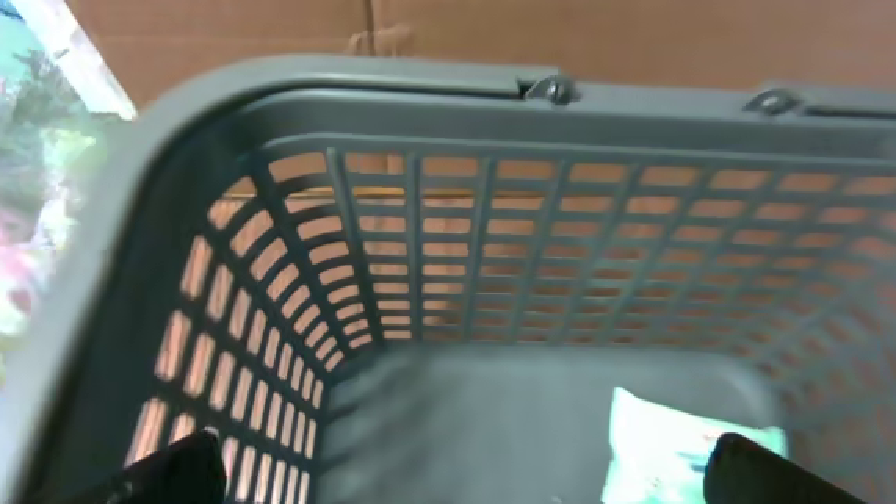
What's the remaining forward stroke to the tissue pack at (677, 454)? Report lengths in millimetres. 204 millimetres
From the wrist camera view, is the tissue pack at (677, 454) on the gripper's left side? No
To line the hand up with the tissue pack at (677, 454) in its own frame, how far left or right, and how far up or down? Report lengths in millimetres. 157 millimetres to the right and 202 millimetres down
